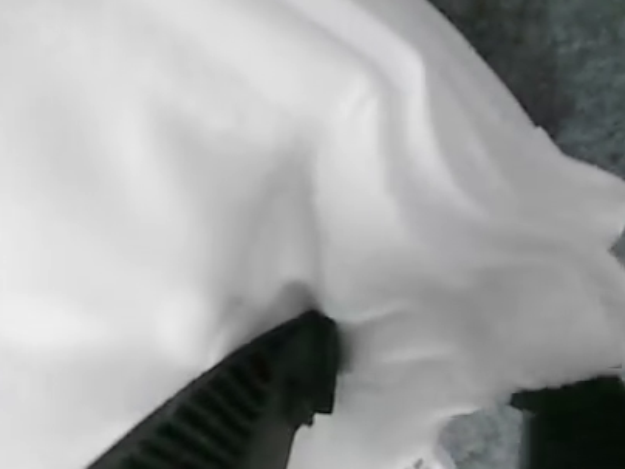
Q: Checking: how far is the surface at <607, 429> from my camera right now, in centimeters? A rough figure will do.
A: 10 centimeters
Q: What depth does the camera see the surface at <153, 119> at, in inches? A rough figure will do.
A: 5 inches
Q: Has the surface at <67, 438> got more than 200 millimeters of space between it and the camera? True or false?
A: false
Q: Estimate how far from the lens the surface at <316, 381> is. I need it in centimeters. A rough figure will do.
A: 13 centimeters
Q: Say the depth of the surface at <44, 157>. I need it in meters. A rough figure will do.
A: 0.13 meters
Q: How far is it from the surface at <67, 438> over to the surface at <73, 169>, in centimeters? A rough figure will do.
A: 6 centimeters
